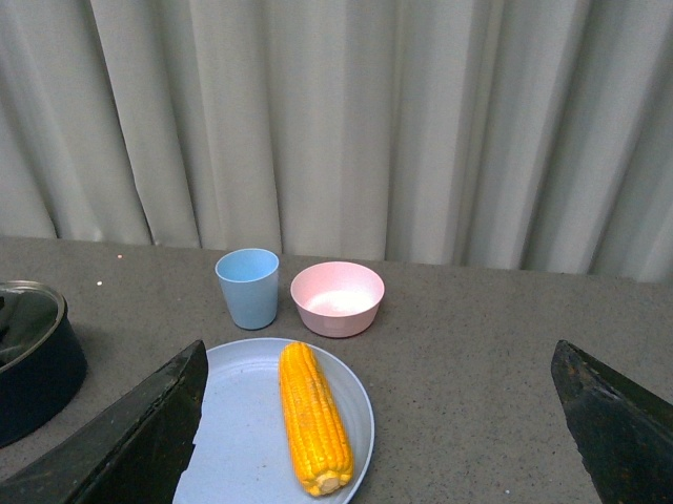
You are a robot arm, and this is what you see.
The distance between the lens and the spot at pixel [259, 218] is 672 millimeters.
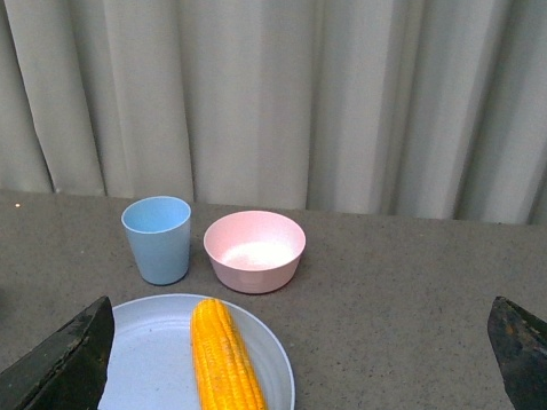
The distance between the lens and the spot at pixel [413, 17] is 574 millimeters.
